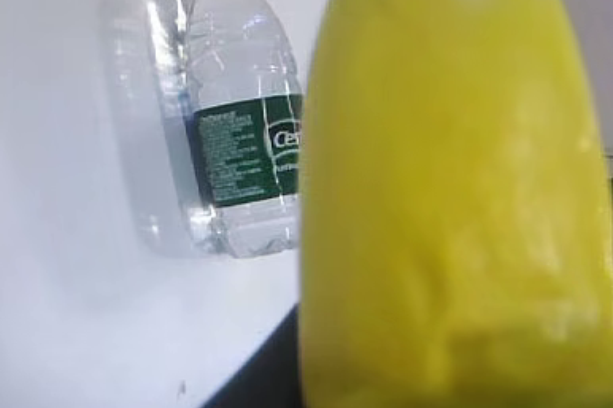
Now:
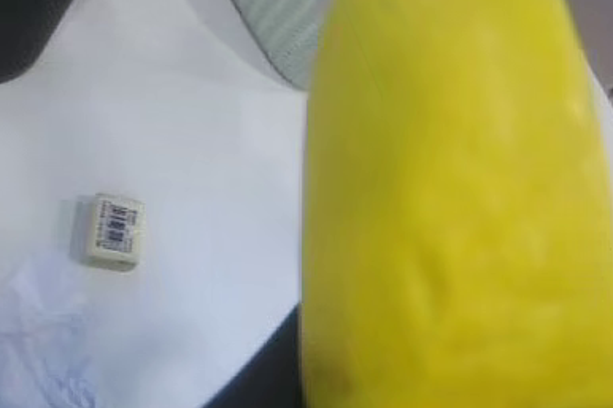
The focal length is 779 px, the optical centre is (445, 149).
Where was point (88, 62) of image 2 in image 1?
out of view
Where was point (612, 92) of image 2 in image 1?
hidden
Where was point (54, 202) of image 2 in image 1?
out of view
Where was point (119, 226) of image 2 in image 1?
out of view
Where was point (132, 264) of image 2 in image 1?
out of view
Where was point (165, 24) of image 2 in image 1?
out of view
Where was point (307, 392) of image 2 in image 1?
on the gripper
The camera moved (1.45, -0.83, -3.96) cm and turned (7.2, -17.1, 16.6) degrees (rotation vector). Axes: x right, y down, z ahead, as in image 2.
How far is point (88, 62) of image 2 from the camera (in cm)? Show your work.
In image 1: out of view, so can't triangulate
Estimated depth ≈ 39.8 cm
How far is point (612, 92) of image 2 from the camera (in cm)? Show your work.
In image 1: hidden, so can't triangulate
Estimated depth ≈ 190.1 cm
